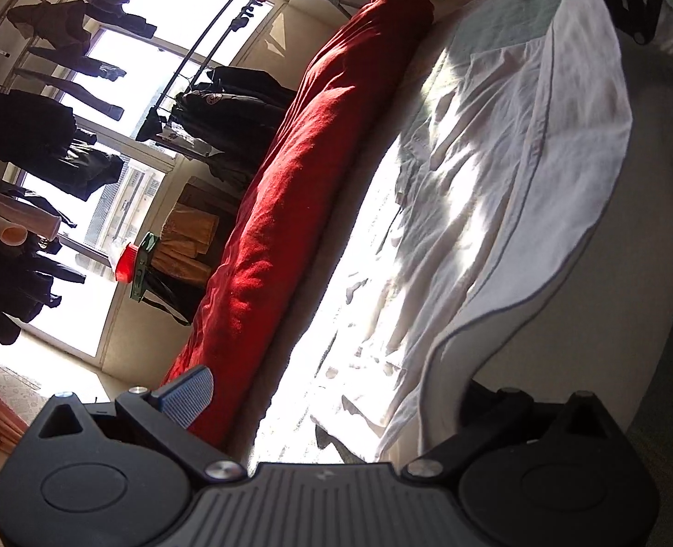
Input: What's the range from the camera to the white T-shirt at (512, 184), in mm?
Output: Roughly 230 mm
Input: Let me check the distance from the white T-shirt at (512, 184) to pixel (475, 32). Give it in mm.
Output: Roughly 375 mm
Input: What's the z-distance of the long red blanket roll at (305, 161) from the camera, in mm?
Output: Roughly 572 mm
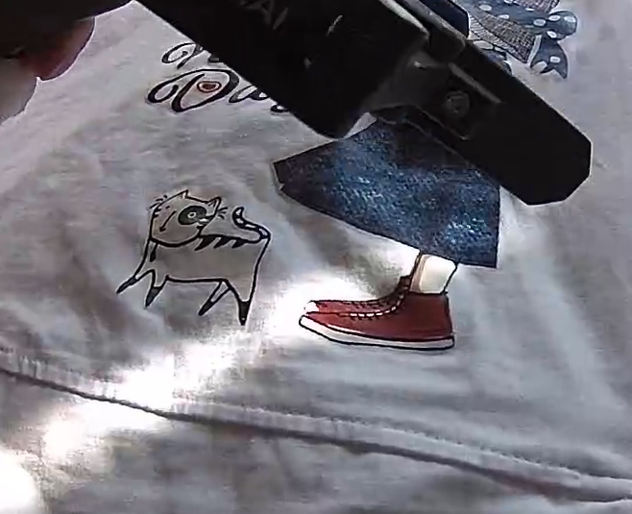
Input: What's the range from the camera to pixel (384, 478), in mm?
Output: Roughly 154 mm
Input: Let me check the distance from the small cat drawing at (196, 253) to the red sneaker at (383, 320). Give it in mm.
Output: Roughly 62 mm
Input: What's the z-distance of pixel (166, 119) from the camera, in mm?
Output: Roughly 256 mm
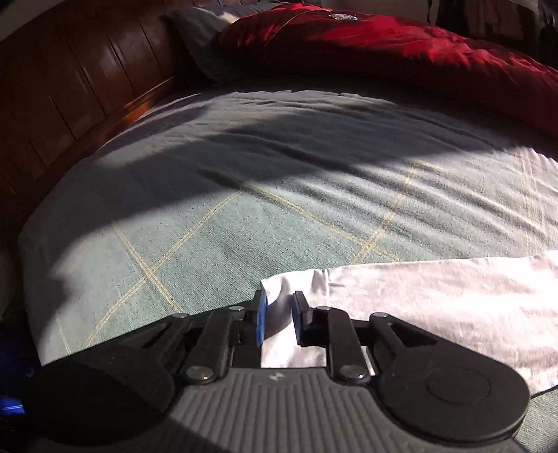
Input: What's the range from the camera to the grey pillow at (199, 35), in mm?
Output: Roughly 665 mm
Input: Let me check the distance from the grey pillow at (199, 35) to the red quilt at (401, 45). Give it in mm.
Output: Roughly 652 mm
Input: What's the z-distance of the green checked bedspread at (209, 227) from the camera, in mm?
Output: Roughly 266 mm
